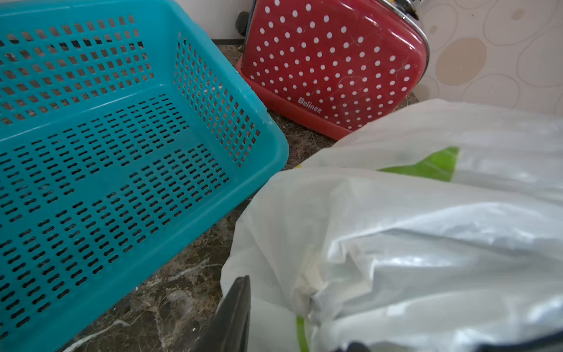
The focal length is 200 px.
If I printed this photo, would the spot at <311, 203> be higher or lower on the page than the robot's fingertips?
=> The spot at <311, 203> is higher in the photo.
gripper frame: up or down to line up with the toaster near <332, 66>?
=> For pointing at the toaster near <332, 66>, the required vertical shift in the tool frame is up.
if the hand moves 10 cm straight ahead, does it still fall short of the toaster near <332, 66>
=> Yes.
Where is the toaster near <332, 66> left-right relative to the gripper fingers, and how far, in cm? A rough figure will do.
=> The horizontal offset in the image from the tool tip to the toaster near <332, 66> is 7 cm right.
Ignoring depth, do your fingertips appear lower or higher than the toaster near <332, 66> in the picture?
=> The fingertips are lower in the picture.
